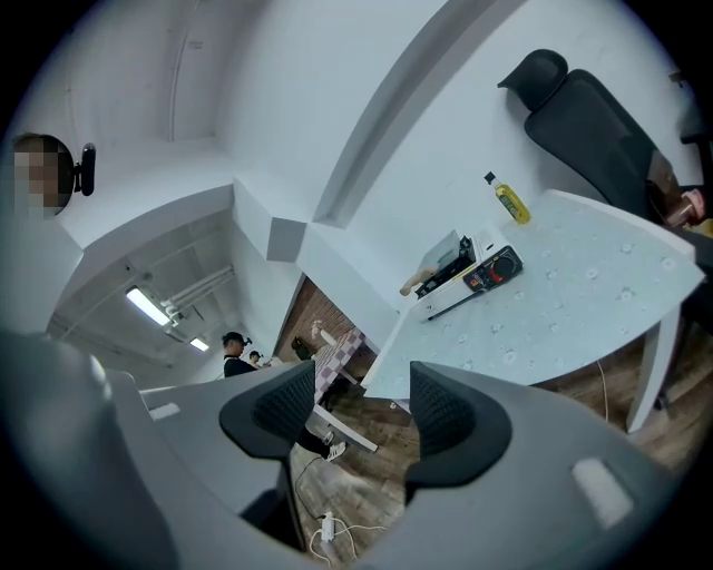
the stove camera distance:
0.350 meters
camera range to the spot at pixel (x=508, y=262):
0.292 meters
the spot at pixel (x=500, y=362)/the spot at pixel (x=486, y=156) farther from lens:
the spot at pixel (x=486, y=156)
